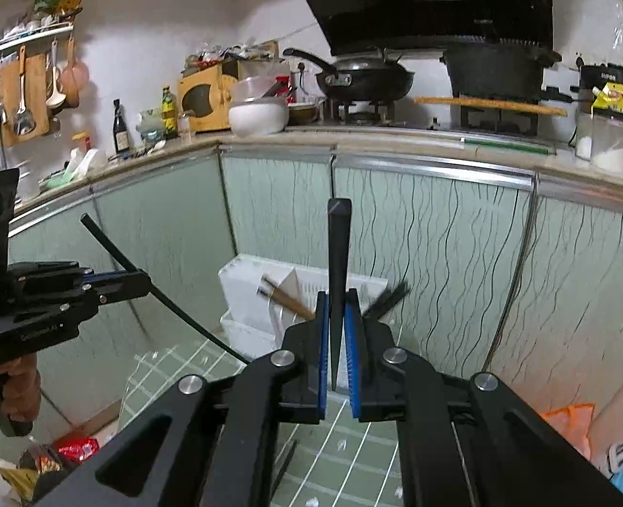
Which one is less deep in the scene, point (248, 5) or point (328, 123)?
[A] point (328, 123)
[B] point (248, 5)
A
Please identify which of point (443, 78) and point (205, 77) is nearest the camera.
[A] point (205, 77)
[B] point (443, 78)
B
For this image, determine the depth of point (274, 181).
[A] 386 mm
[B] 811 mm
B
